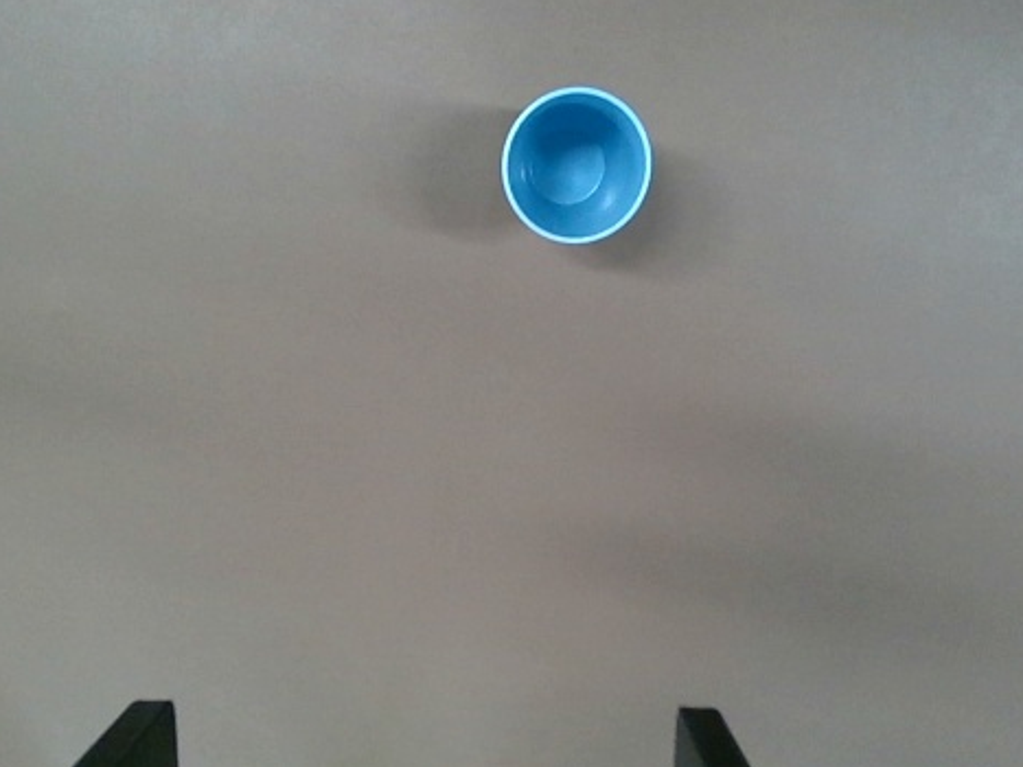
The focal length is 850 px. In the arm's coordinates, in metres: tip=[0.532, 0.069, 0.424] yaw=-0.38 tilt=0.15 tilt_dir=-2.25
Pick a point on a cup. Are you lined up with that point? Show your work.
Cup: pixel (575, 167)
Where the gripper would land: (495, 340)
Gap right in the picture ≈ 0.052 m
Gap up in the picture ≈ 0.112 m
Picture right, in the arm's axes = (cos(yaw), sin(yaw)) = (cos(-0.38), sin(-0.38)) = (0.929, -0.371)
Picture up, in the arm's axes = (-sin(yaw), cos(yaw)) = (0.371, 0.929)
Move = gap right × picture right + gap up × picture up = 0.052 × (0.929, -0.371) + 0.112 × (0.371, 0.929) = (0.090, 0.085) m
Target = tip + move = (0.532, 0.069) + (0.090, 0.085) = (0.622, 0.154) m
Distance to move = √(0.090² + 0.085²) = 0.124 m
Lined up (within 0.02 m)? 0.124 ≥ 0.02, so no
